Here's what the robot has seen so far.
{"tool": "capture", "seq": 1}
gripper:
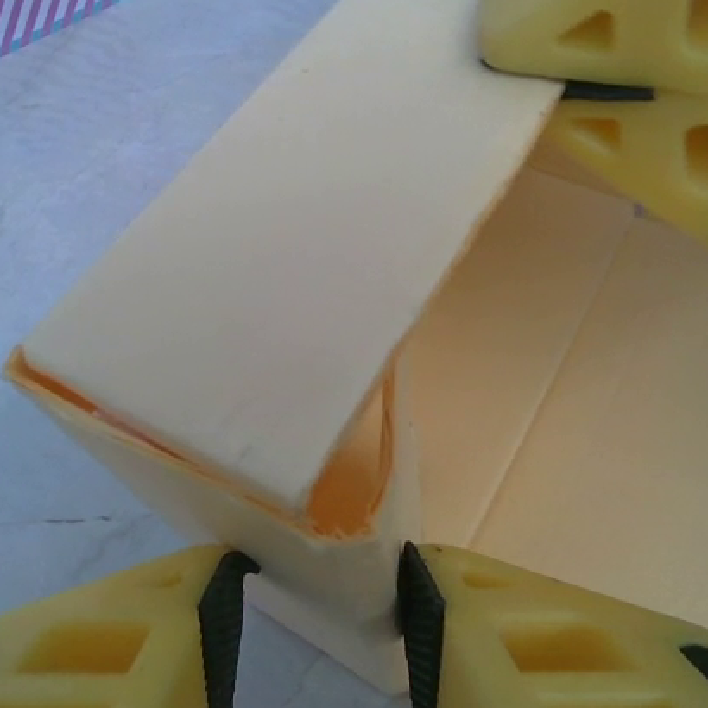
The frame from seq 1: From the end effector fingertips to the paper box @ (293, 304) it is 4.5 cm.
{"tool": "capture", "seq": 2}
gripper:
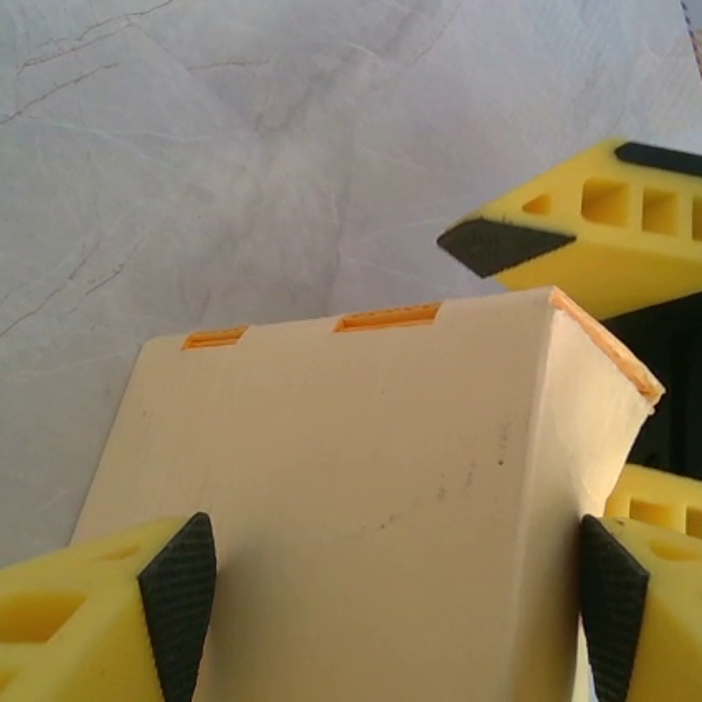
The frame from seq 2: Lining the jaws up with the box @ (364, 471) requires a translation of 0.4 cm left and 1.4 cm up.
